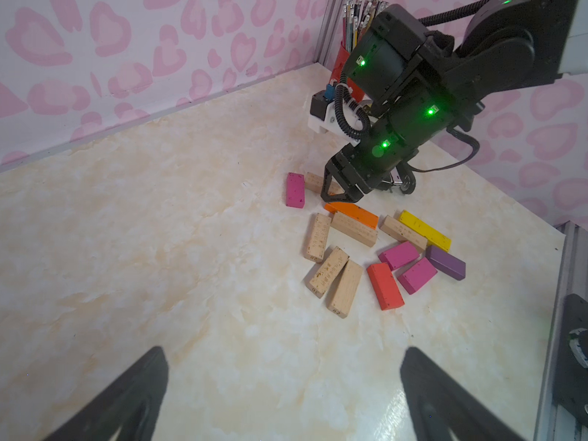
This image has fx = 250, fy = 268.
depth from camera for the spot at pixel (96, 420)
(in meters) Number only.
0.061
Which object has the greater depth, the spot at pixel (452, 210) or the spot at pixel (337, 175)?
spot at pixel (452, 210)
Next, the distance between the spot at pixel (465, 266) and the spot at pixel (337, 175). (in meters) Number only.
0.261
Depth of the spot at pixel (494, 208) from the viewer? (in meters) Number only.
0.532
